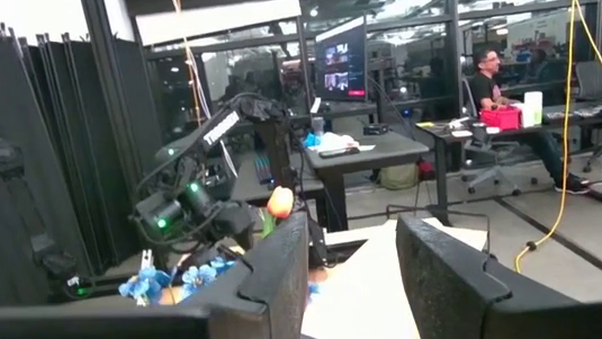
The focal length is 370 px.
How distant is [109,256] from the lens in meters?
2.895

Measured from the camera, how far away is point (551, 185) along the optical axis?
121.38 inches

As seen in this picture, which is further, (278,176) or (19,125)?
(19,125)

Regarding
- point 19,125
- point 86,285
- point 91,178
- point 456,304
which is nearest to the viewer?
point 456,304

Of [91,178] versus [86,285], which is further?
[91,178]

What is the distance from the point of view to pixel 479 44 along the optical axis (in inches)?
133.98

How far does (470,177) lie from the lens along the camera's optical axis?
3318 mm

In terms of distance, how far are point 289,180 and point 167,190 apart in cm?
30.6

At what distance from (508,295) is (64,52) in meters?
3.177

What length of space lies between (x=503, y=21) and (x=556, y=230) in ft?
6.893

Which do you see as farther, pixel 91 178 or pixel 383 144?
pixel 91 178

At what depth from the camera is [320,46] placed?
5.464 ft

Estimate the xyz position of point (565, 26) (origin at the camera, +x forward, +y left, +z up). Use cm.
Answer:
(336.2, -260.1, 140.7)

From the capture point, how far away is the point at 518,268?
6.770 ft

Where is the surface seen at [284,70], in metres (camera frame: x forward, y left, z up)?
(3.645, 0.162, 0.993)

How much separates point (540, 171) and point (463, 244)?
12.961 ft

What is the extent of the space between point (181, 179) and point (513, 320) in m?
0.631

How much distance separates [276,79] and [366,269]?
3.256 metres

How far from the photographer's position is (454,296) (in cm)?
6.8

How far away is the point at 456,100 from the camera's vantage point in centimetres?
347.2

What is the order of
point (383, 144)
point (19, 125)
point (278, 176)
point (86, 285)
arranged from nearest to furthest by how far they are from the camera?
1. point (278, 176)
2. point (86, 285)
3. point (383, 144)
4. point (19, 125)

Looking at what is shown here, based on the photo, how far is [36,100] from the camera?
2422 millimetres

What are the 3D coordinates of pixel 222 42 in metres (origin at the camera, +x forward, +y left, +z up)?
(3.594, 0.766, 1.250)
